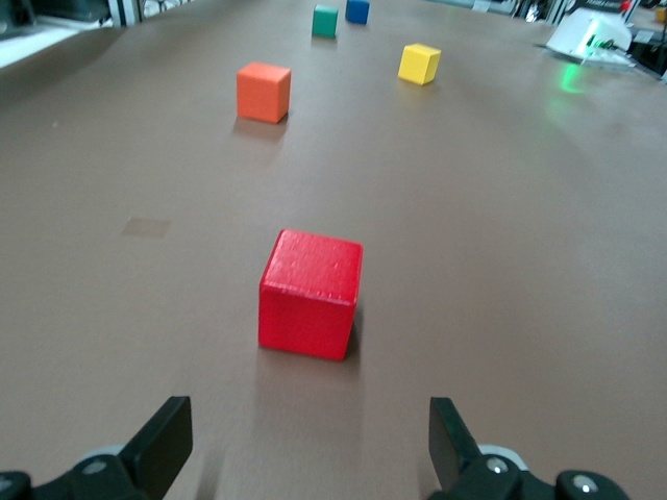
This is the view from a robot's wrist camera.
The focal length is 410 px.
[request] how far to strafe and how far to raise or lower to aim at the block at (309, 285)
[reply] To aim the arm at the block at (309, 285), jog it 0.4 centimeters left and 4.3 centimeters up.
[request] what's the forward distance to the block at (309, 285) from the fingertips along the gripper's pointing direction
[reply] Along where the gripper points, the separation between its tips and the block at (309, 285) is 3.9 centimeters.
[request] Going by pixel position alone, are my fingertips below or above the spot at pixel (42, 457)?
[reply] In the image, the fingertips are above the spot at pixel (42, 457).
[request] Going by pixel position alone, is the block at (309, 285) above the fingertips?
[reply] Yes.
